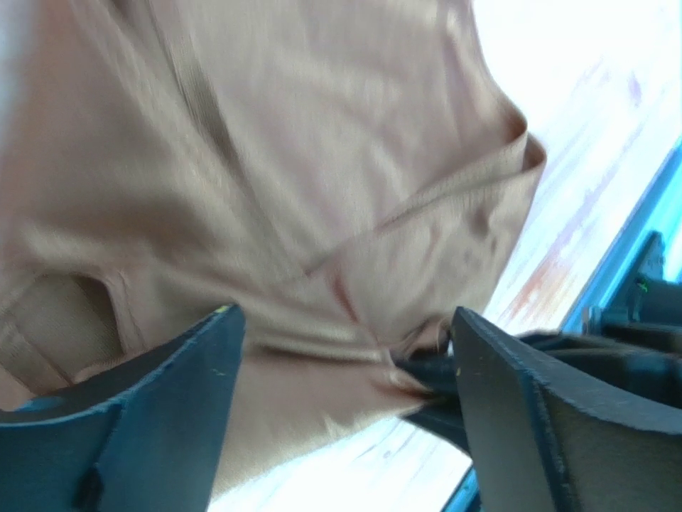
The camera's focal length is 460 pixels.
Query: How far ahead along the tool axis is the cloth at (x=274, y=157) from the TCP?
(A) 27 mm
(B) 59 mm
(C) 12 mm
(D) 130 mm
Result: B
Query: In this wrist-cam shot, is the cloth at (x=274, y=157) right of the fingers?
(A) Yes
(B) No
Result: B
